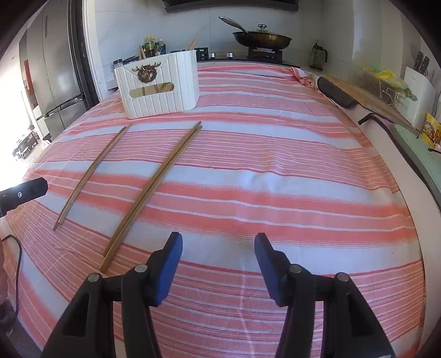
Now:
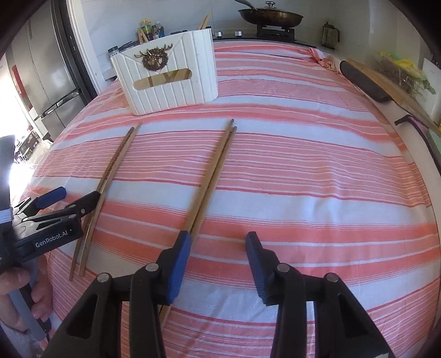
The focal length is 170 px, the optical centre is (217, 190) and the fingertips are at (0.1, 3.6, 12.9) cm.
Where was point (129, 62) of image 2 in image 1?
[127, 74]
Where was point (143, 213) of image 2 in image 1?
[119, 180]
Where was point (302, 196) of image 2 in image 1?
[242, 170]
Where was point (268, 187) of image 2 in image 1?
[215, 164]
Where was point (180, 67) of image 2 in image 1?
[165, 80]
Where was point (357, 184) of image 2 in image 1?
[303, 166]
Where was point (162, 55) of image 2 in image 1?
[152, 71]
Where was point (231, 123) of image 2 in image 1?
[198, 124]
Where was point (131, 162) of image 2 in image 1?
[118, 149]
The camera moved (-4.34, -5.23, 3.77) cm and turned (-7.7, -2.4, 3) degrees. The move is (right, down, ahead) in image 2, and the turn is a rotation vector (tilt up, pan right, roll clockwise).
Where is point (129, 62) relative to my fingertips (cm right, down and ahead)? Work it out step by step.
Match in image 1: (127, 74)
Lens distortion: too large to triangulate
Depth ~ 16.9 cm
Right of the camera ~ -13.0 cm
Down from the camera ~ -18.8 cm
From the fingertips = (right, down, depth) - fingertips = (-13.0, -18.8, 16.9) - (0.1, 3.6, 12.9) = (-13.1, -22.4, 4.0) cm
Between the fingers? no
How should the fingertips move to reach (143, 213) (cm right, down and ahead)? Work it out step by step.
Match in image 1: (119, 180)
Lens distortion: large, but it mostly cancels out here
Without the rotation = (119, 180) rotated by (7.7, 2.4, -3) degrees = (126, 162)
Disparity in y = 162 - 213 = -51 px
Pixels from centre = 162 - 190 = -28 px
Depth = (focal length * move down - pixels from centre * move ahead) / disparity = (170 * (-5.23) - (-28) * 3.77) / (-51) = (-889.1 - (-105.56)) / (-51) = -783.54 / (-51) = 15.4 cm
Right of the camera ~ -7.3 cm
Down from the camera ~ 2.3 cm
From the fingertips = (right, down, depth) - fingertips = (-7.3, 2.3, 15.4) - (0.1, 3.6, 12.9) = (-7.4, -1.3, 2.5) cm
Between the fingers? no
